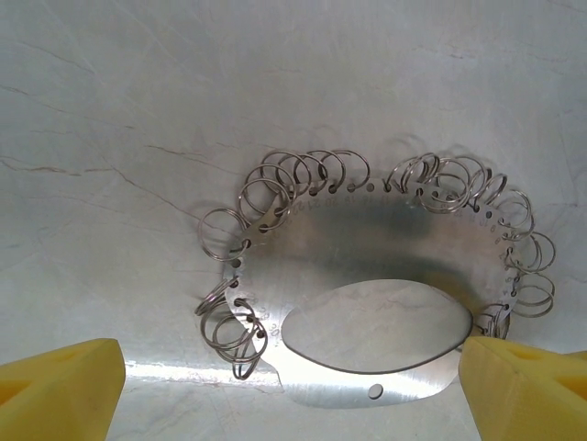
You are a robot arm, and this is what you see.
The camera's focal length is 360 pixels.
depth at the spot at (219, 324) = 159 mm
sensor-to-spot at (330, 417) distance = 183 mm
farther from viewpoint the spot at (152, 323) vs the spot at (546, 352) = the spot at (152, 323)
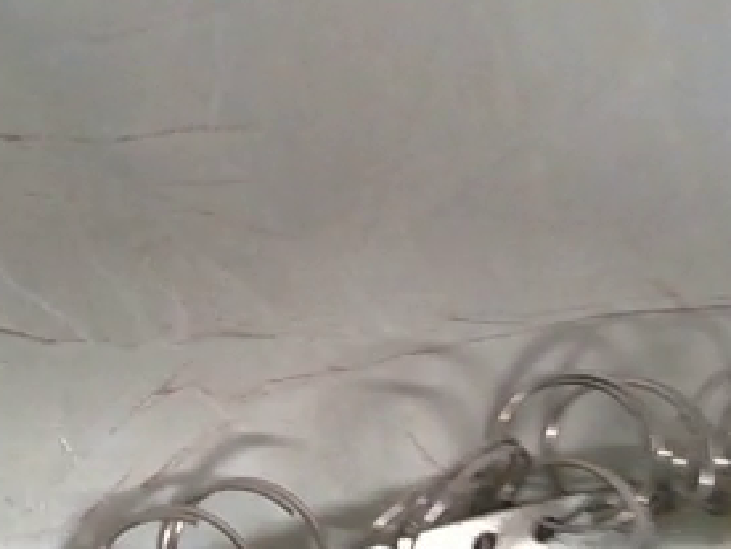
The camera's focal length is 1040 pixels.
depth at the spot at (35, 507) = 126 mm
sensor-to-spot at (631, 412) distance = 154 mm
